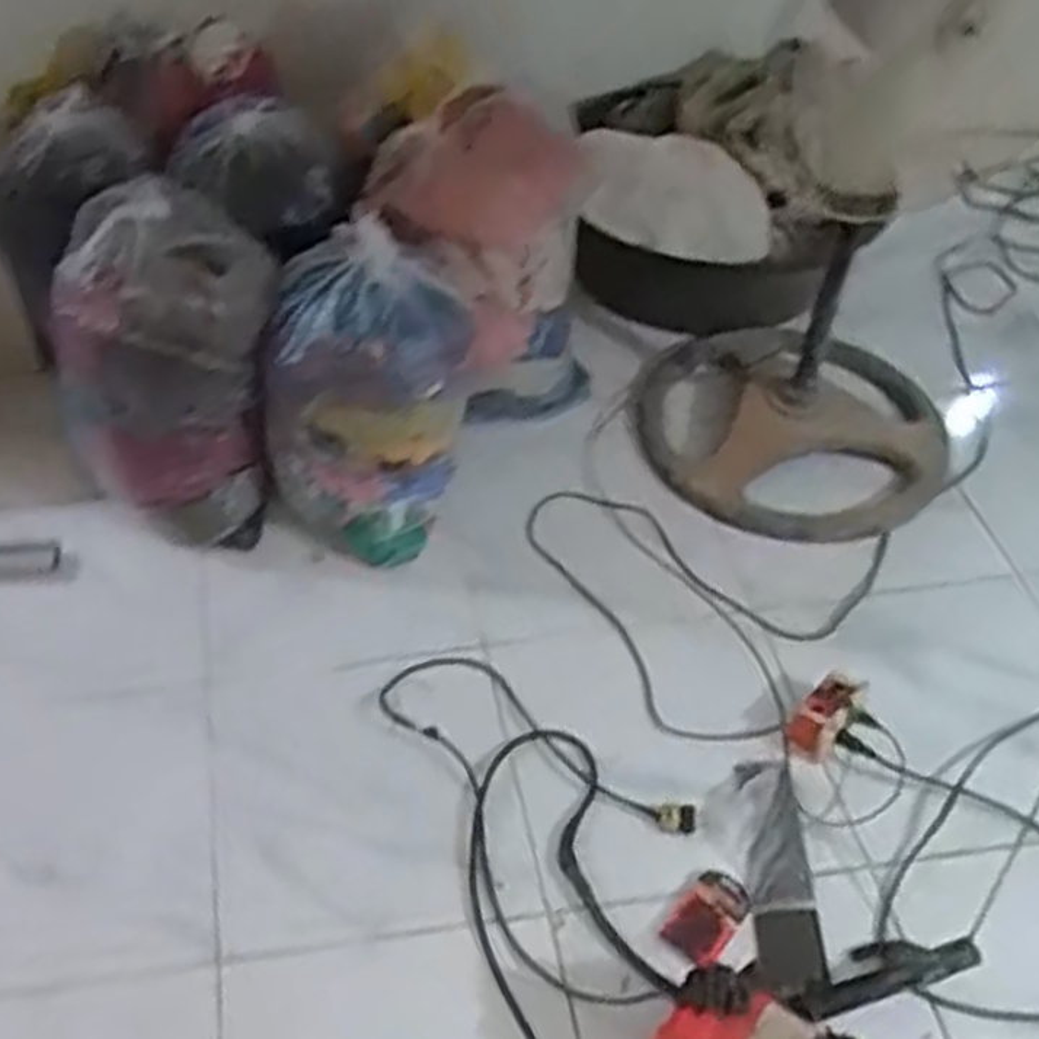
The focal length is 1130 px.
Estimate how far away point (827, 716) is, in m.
1.463
